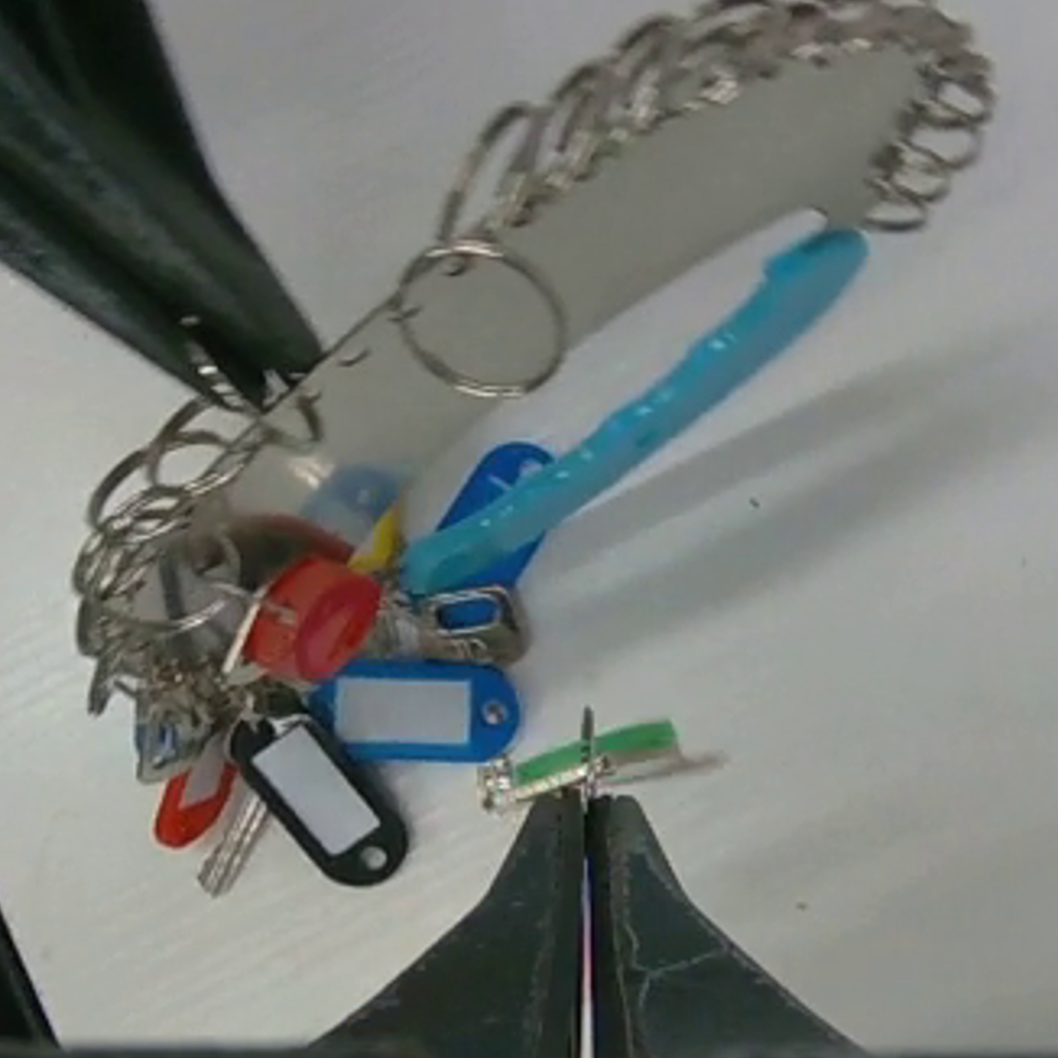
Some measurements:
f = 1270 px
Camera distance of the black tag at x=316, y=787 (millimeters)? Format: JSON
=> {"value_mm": 287}
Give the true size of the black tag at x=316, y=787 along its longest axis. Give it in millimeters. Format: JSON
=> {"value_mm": 46}
